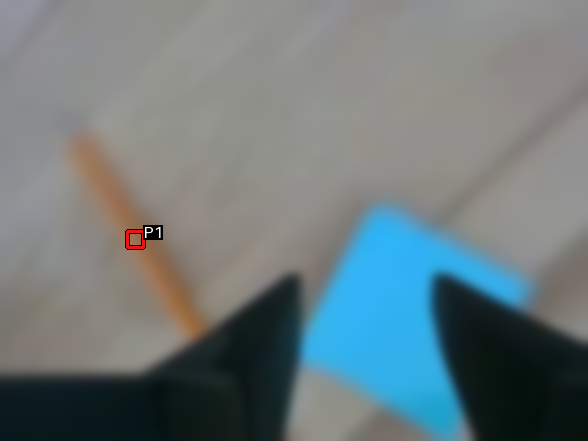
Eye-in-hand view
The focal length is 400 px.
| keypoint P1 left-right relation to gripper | left |
